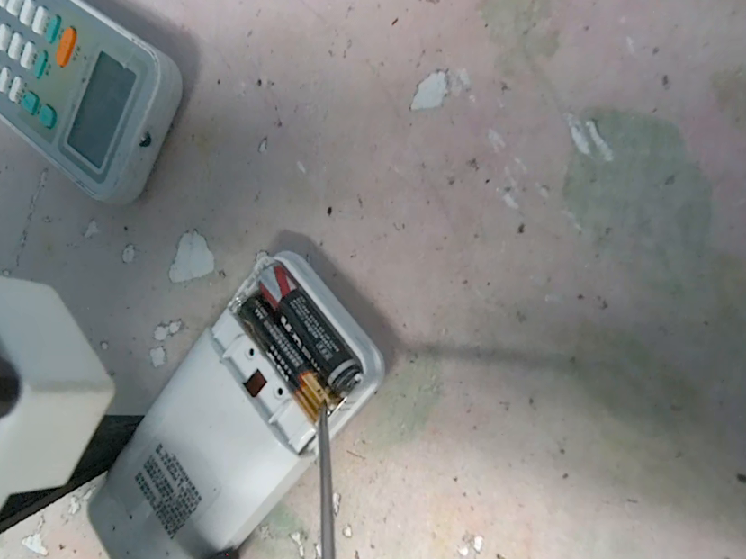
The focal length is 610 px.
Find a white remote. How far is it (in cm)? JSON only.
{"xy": [67, 76], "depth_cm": 23.3}
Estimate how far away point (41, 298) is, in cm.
12.6
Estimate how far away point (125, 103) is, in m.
0.220
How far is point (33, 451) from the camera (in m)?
0.117
